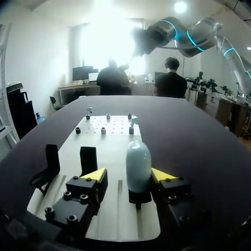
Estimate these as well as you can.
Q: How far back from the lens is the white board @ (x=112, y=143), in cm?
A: 20.3
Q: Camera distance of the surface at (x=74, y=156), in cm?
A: 16.6
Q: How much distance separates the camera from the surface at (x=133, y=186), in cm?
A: 9.0
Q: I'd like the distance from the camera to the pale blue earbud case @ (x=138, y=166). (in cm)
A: 9.0
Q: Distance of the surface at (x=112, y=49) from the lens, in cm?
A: 220.9
